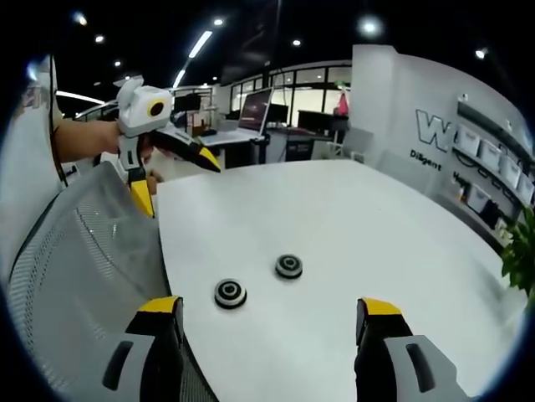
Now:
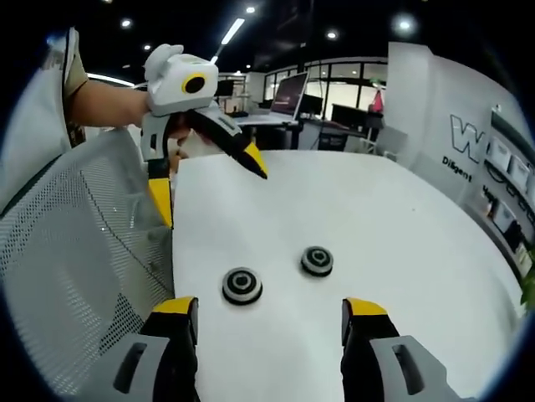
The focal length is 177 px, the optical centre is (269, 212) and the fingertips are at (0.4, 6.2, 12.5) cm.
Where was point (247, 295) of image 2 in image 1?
[235, 300]
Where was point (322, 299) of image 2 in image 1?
[297, 299]
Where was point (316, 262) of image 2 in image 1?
[288, 267]
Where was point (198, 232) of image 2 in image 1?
[184, 250]
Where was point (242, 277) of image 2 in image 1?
[230, 286]
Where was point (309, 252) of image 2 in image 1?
[281, 260]
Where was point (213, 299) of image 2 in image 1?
[207, 305]
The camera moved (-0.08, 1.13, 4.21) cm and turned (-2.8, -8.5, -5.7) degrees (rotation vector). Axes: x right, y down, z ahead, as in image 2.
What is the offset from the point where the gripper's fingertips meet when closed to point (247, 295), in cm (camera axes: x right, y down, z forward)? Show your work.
In image 1: (235, 300)
Lens distortion: too large to triangulate
Estimated depth ~ 16.7 cm
Right of the camera ~ -2.2 cm
Down from the camera ~ 8.4 cm
Offset = (right, down, depth) - fingertips = (-2.2, 8.4, 16.7) - (0.4, 6.2, 12.5) = (-2.6, 2.2, 4.2) cm
Is that point where the fingertips would close? no
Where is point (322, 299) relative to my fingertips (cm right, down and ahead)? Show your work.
In image 1: (297, 299)
Lens distortion: too large to triangulate
Estimated depth ~ 18.5 cm
Right of the camera ~ 6.2 cm
Down from the camera ~ 10.2 cm
Offset = (right, down, depth) - fingertips = (6.2, 10.2, 18.5) - (0.4, 6.2, 12.5) = (5.8, 4.0, 6.0) cm
Is that point where the fingertips would close? no
